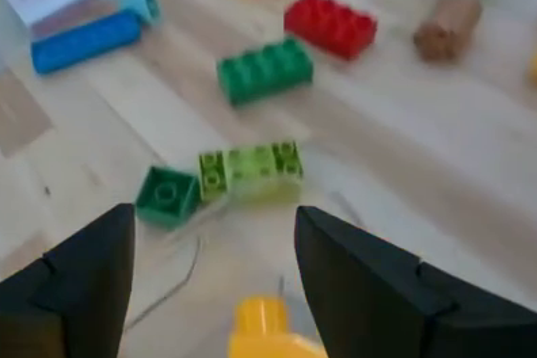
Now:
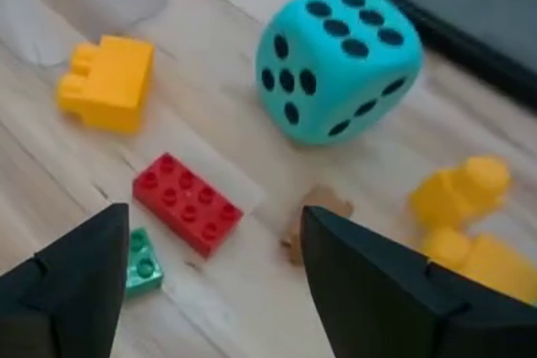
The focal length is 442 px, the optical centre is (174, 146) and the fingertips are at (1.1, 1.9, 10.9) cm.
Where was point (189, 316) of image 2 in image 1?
[334, 94]
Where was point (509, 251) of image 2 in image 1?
out of view
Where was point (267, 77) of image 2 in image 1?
out of view
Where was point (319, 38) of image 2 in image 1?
out of view
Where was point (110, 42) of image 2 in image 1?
out of view
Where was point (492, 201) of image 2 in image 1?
out of view
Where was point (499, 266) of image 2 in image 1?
out of view
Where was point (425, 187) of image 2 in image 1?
out of view
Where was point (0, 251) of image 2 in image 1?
[187, 68]
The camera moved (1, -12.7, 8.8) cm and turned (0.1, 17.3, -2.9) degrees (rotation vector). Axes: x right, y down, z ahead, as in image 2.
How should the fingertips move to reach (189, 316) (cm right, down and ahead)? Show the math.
Same point in image 1: (334, 94)
Lens distortion: small
Without the rotation = (334, 94) rotated by (-0.1, -17.3, 2.9) degrees = (196, 102)
Disparity in y = 102 - 316 = -214 px
Pixels from centre = 102 - 146 = -44 px
Depth = (focal length · move down - pixels from centre · move ahead) / disparity = (442 · (-12.7) - (-44) · 8.8) / (-214) = (-5613.4 - (-387.2)) / (-214) = -5226.2 / (-214) = 24.4 cm
Right of the camera = (x - centre x) · depth / focal length = (189 - 174) · 24.4 / 442 = 0.8 cm
Down from the camera = (y - centre y) · depth / focal length = (316 - 146) · 24.4 / 442 = 9.4 cm
From the fingertips = (right, down, depth) - fingertips = (0.8, 9.4, 24.4) - (1.1, 1.9, 10.9) = (-0.3, 7.5, 13.5) cm
Would the fingertips close on that exact spot? no
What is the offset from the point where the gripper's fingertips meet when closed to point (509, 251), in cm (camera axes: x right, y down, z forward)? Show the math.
Same point in image 1: out of view, so can't triangulate
Depth by eye ≈ 25.4 cm
Right of the camera ≈ 19.5 cm
Down from the camera ≈ 6.1 cm
From the fingertips = (right, down, depth) - fingertips = (19.5, 6.1, 25.4) - (1.1, 1.9, 10.9) = (18.4, 4.2, 14.5) cm
Would the fingertips close on that exact spot? no
